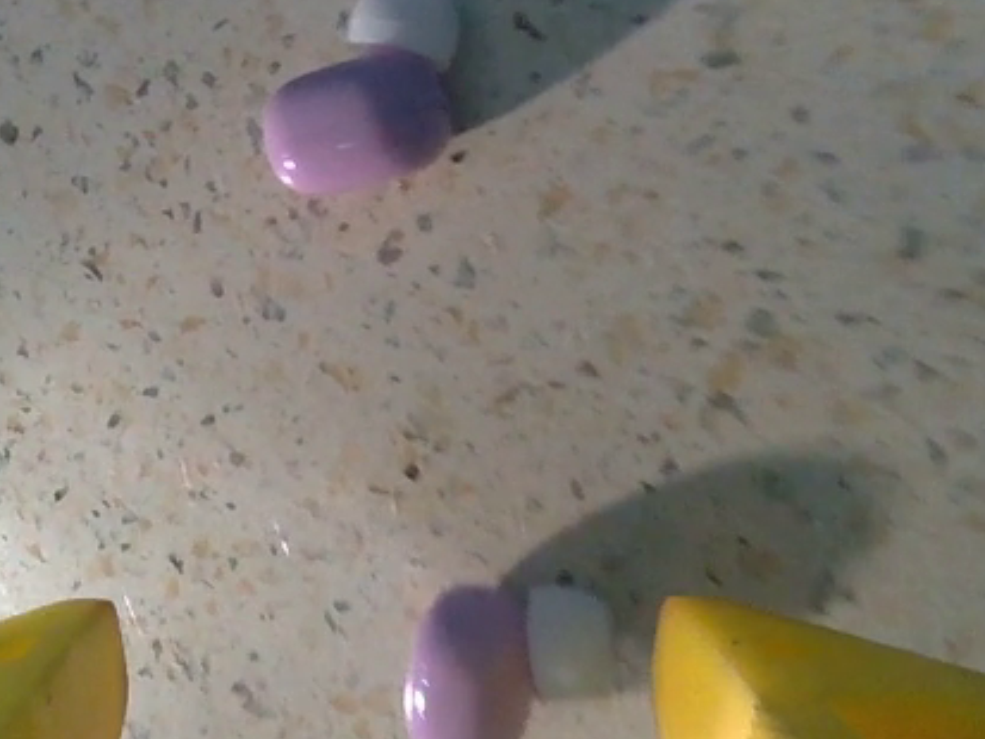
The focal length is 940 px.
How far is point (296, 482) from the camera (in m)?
0.123
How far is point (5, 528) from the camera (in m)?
0.146
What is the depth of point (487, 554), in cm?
11.3
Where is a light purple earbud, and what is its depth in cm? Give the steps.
Pixel: (361, 122)
Opposite edges: (299, 189), (455, 14)
Apparent size = sqrt((455 - 299)^2 + (189 - 14)^2) = 234 px
Real size: about 2.6 cm
Depth = focal length * real size / apparent size = 940 * 2.6 / 234 = 10.4 cm
